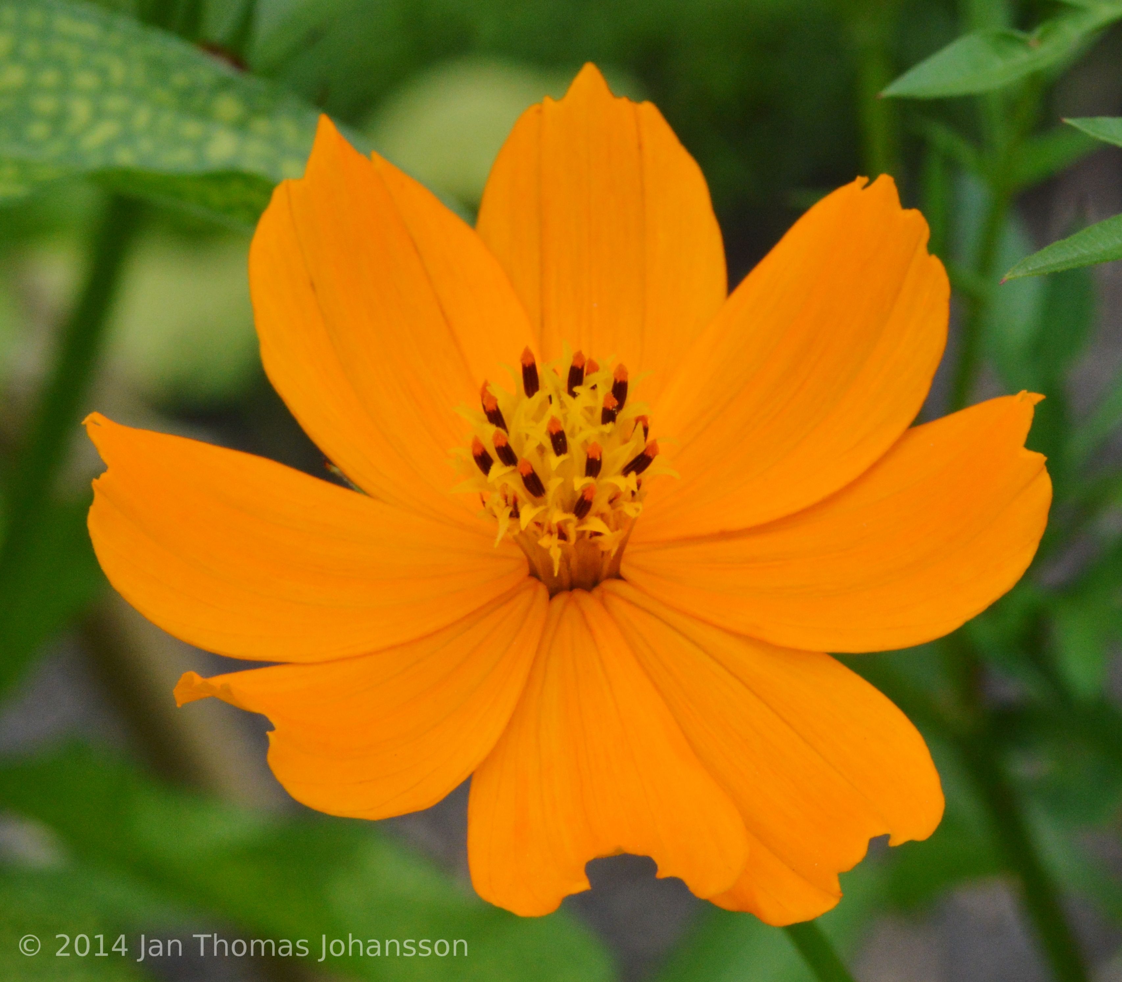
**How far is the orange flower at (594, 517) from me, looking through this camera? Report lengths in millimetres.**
122 millimetres

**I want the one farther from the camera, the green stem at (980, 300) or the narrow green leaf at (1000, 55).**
the green stem

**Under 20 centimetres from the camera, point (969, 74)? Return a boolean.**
true

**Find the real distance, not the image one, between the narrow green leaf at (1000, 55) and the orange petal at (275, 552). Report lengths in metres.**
0.054 metres

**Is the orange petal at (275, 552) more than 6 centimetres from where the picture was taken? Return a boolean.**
true

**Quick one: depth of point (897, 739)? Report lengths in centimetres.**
10.5 centimetres

